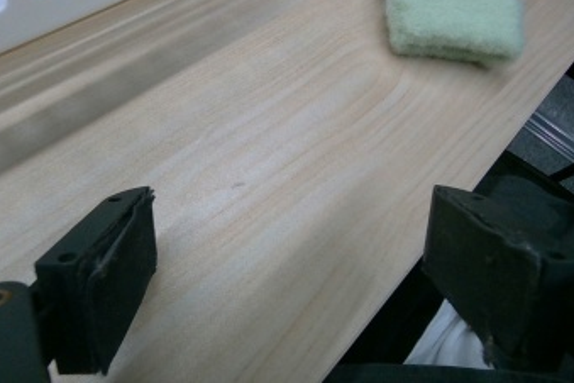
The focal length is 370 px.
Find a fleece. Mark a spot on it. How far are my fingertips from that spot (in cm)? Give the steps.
Where the fingertips would meet: at (293, 204), depth ≈ 11.4 cm
Fleece: at (456, 16), depth ≈ 15.7 cm
Ahead = object depth − fingertip depth = 15.7 − 11.4 = 4.3 cm
Right of the fingertips ≈ 7.4 cm
Down from the fingertips ≈ -7.8 cm
Straight-line distance = √(ahead² + right² + down²) = √(4.3² + 7.4² + (-7.8)²) = 11.6 cm
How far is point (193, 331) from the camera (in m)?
0.098
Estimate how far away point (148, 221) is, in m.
0.085
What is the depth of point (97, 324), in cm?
6.2
